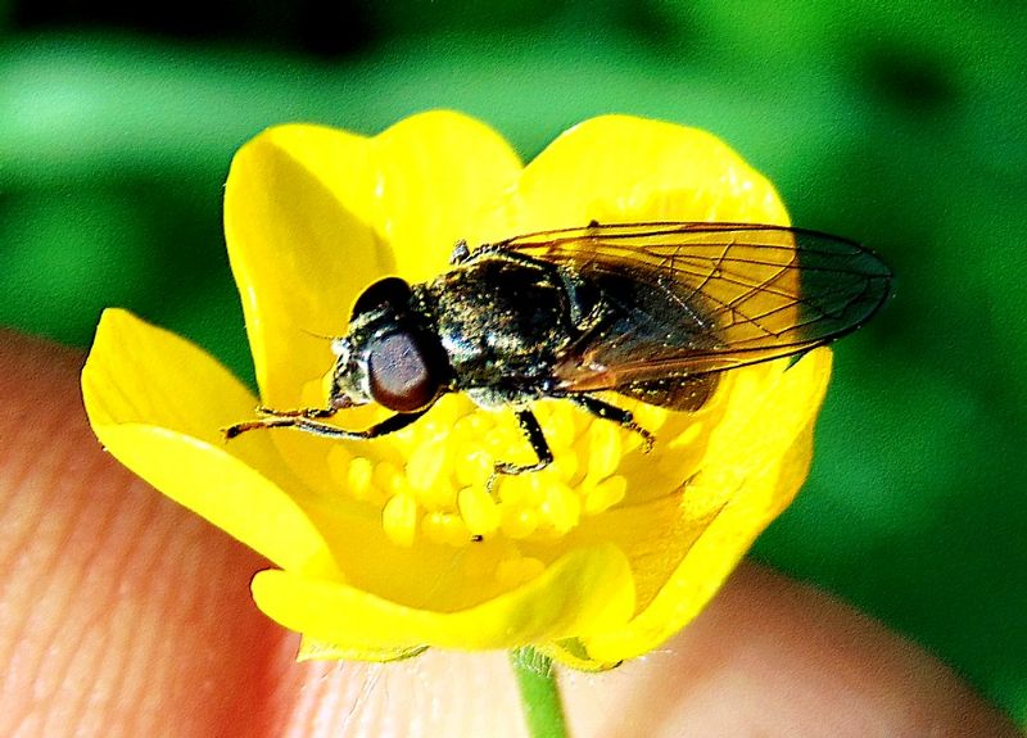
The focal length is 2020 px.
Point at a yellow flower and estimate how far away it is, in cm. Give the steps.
Pixel: (426, 476)
Endpoints: (103, 327), (801, 481)
Span in pixels = sqrt((801 - 103)**2 + (481 - 327)**2) = 715 px
Actual span ~ 1.3 cm
Distance from the camera = focal length * actual span / span in pixels = 2020 * 1.3 / 715 = 3.7 cm
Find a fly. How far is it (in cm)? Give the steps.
Pixel: (589, 324)
Endpoints: (225, 431), (887, 267)
Span in pixels = sqrt((887 - 225)**2 + (431 - 267)**2) = 682 px
Actual span ~ 1.2 cm
Distance from the camera = focal length * actual span / span in pixels = 2020 * 1.2 / 682 = 3.6 cm
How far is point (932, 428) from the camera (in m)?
0.047
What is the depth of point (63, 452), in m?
0.044
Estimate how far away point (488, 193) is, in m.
0.039
